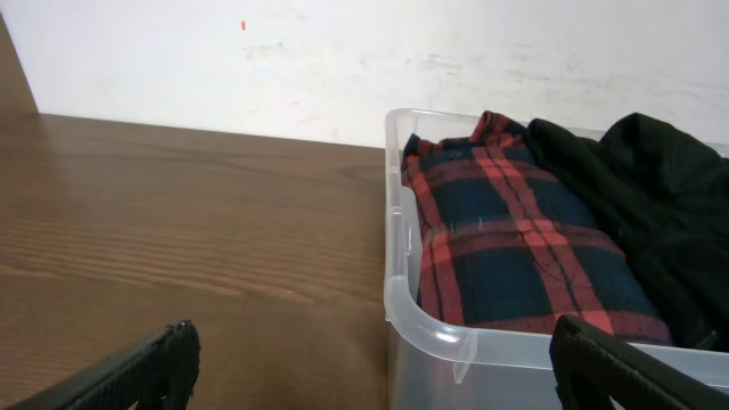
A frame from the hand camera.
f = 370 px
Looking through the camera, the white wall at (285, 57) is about 54.4 centimetres away.
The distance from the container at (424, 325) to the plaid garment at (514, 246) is 12.6 centimetres.
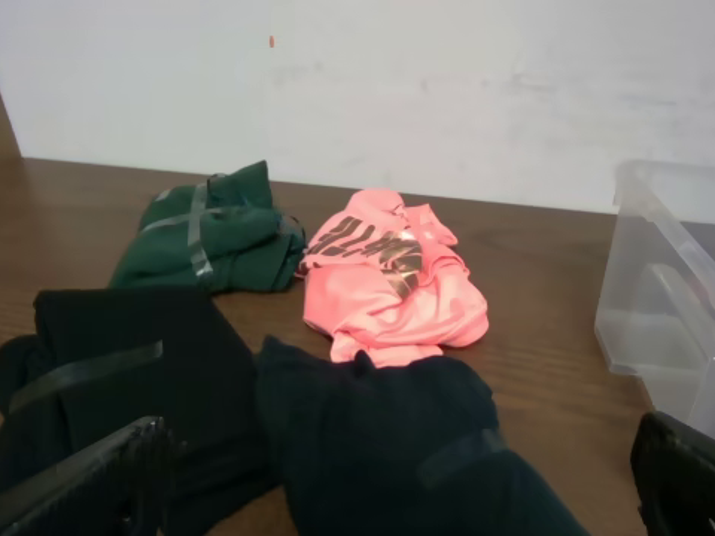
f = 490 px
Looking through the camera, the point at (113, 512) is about 8.3 centimetres away.
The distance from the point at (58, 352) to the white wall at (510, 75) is 48.9 centimetres.
